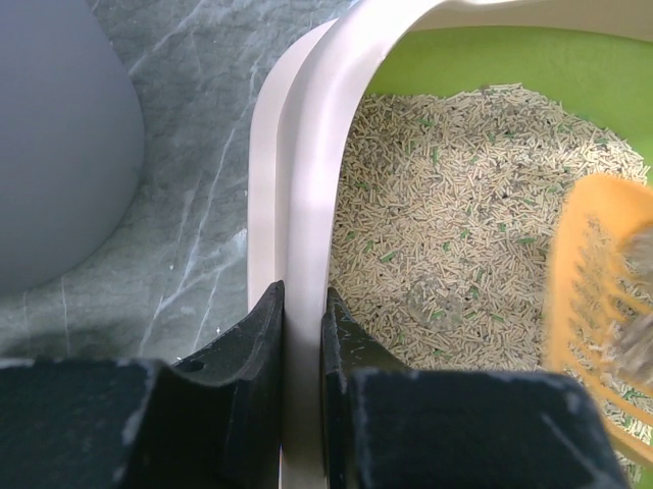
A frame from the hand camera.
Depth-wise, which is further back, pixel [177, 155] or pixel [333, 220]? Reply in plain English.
Pixel [177, 155] lies farther out.

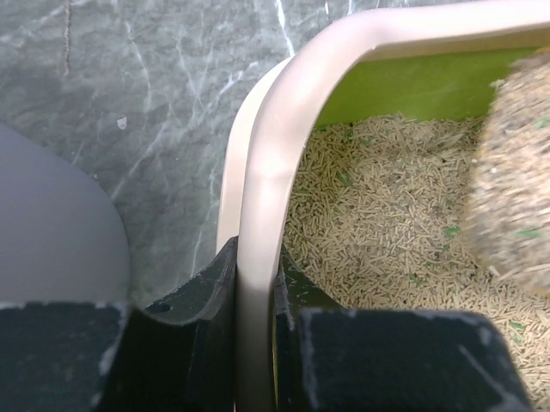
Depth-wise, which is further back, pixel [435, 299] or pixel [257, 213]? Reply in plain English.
Pixel [435, 299] lies farther out.

